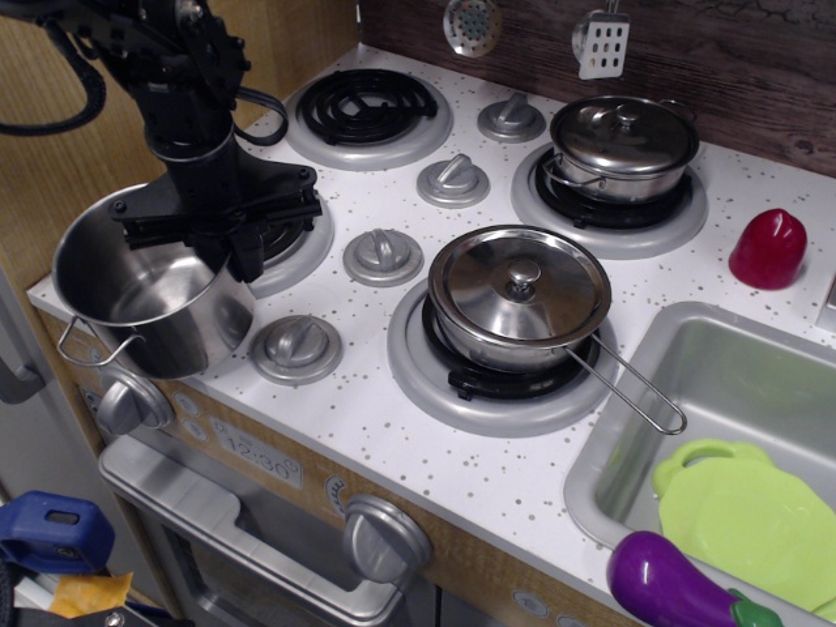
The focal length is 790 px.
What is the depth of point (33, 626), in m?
0.257
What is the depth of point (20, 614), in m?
0.260
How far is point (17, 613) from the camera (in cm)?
26.0
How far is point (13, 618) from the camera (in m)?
0.259
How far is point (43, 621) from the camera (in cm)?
25.8
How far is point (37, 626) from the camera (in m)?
0.257
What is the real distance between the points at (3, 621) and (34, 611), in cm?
1.0
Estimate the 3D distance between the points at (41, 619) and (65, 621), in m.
0.008
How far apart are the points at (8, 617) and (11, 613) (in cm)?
0.1
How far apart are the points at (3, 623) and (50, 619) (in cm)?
1.5
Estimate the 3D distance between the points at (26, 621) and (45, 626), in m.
0.007
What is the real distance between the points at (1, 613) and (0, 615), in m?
0.001
